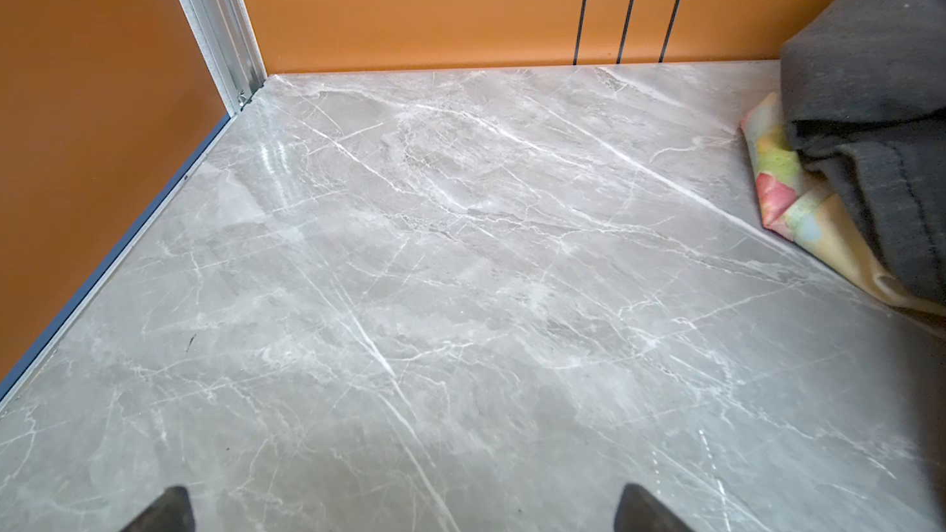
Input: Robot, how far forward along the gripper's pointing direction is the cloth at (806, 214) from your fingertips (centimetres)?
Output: 13.3cm
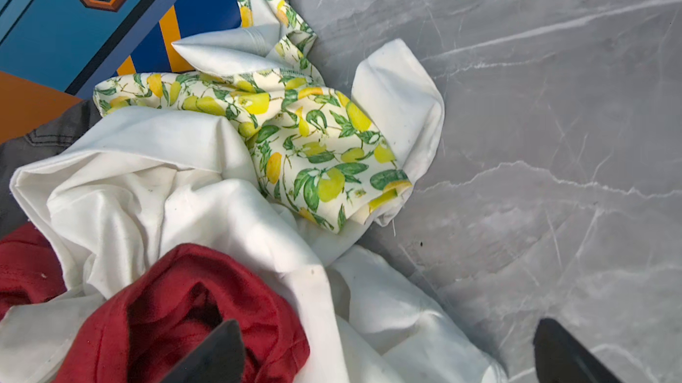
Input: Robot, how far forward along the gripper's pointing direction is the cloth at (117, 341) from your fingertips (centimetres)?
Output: 4.7cm
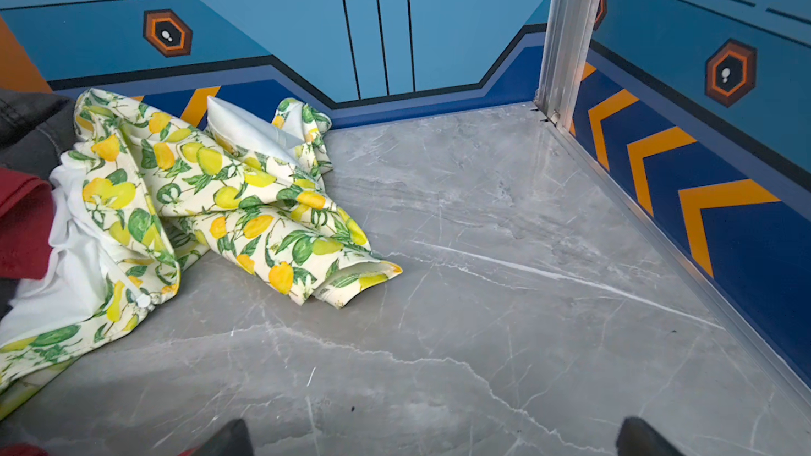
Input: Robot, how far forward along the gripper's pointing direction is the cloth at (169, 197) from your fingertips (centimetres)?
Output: 21.7cm
